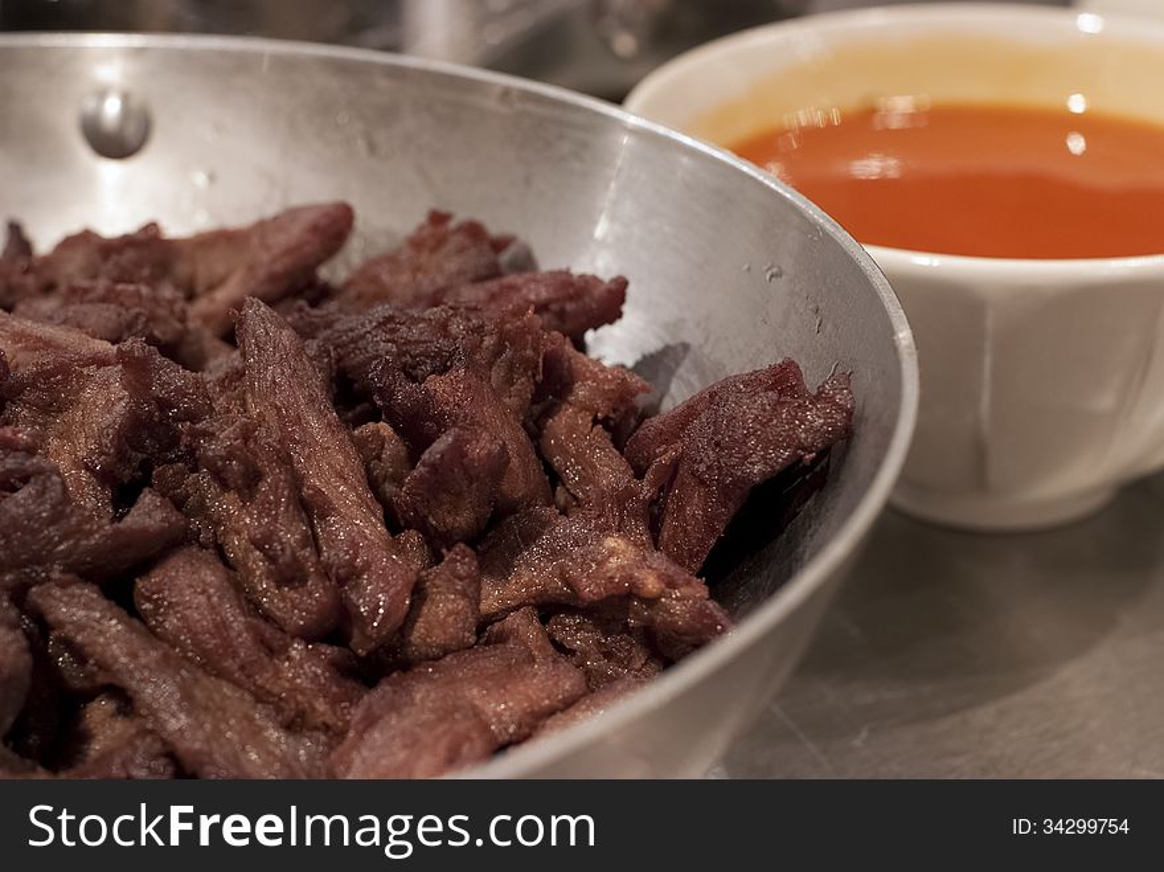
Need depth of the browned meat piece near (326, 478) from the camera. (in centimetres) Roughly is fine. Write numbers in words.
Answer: Thirty-two centimetres.
